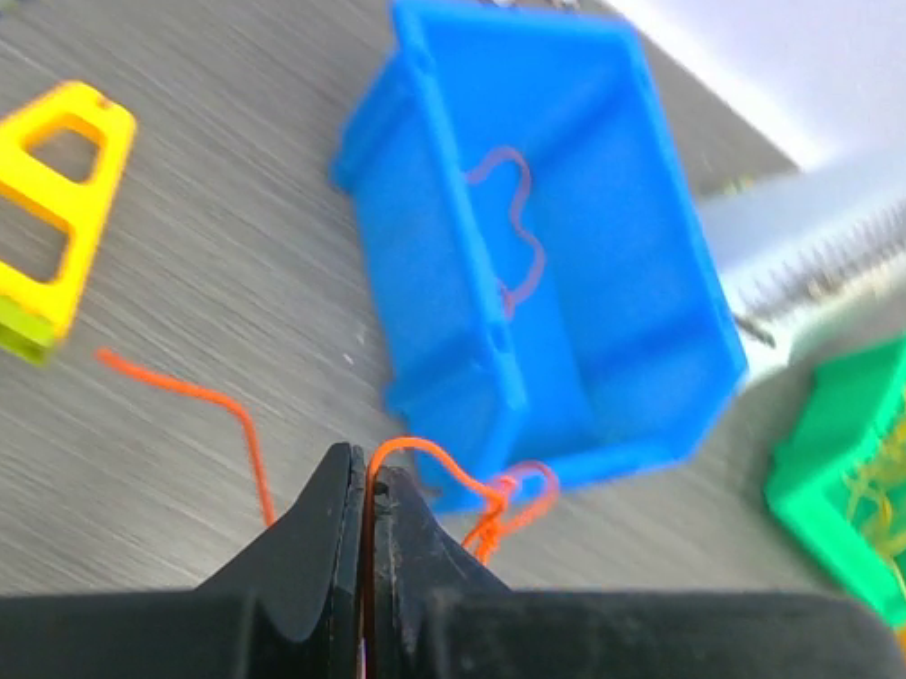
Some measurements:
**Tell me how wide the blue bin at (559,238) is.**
I'd estimate 17.3 centimetres.

